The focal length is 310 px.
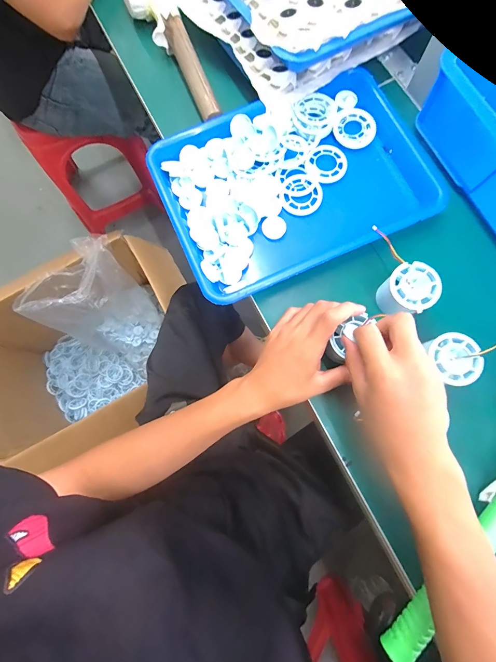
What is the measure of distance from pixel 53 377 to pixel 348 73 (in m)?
1.15

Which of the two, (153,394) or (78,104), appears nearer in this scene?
(153,394)

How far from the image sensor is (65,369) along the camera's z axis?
42.42 inches

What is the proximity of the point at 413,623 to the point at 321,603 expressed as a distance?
76.3 cm

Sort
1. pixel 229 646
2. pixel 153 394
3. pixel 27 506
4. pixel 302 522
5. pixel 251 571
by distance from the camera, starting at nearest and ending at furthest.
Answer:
pixel 229 646 < pixel 27 506 < pixel 251 571 < pixel 302 522 < pixel 153 394

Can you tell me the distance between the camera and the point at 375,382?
0.868 ft

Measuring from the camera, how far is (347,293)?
42.1 centimetres

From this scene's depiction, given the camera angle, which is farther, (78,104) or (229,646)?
(78,104)

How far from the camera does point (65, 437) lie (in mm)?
672

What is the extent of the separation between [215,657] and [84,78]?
1032mm

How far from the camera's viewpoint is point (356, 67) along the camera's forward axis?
43.7 cm

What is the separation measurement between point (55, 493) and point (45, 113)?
865 mm

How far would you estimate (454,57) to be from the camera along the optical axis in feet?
1.21

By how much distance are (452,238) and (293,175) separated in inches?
9.18

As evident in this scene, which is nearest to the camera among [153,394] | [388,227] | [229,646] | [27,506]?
[229,646]

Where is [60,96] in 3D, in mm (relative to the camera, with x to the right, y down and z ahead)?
(-440, -550, 732)

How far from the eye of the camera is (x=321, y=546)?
49.3cm

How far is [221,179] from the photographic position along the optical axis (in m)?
0.43

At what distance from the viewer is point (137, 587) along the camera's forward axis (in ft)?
0.81

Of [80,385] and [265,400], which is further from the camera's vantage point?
[80,385]

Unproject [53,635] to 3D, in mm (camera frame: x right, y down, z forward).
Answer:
(-118, 184, 188)

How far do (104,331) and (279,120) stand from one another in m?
0.81

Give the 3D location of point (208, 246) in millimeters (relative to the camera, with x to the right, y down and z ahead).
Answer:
(-52, -110, 405)
